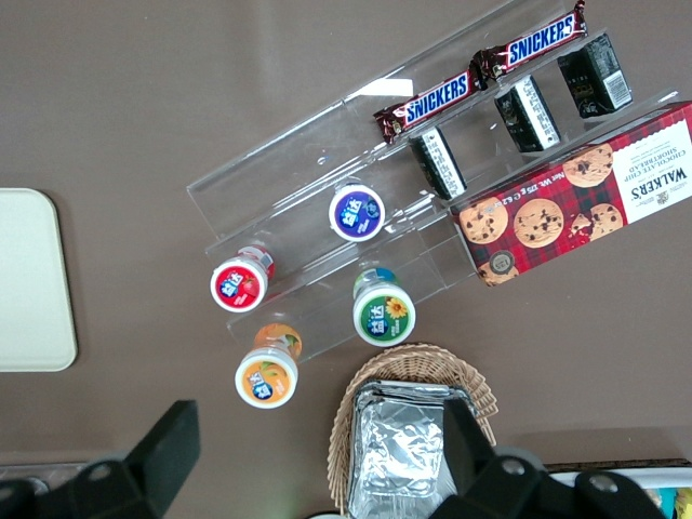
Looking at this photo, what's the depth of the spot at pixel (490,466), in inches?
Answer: 4
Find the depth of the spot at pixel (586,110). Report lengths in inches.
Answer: 18
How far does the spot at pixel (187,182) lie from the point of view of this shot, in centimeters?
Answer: 56
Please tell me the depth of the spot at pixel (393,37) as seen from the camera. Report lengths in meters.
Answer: 0.53
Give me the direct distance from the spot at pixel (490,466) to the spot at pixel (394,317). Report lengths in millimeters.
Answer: 280
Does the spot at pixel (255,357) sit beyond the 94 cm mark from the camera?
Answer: nope
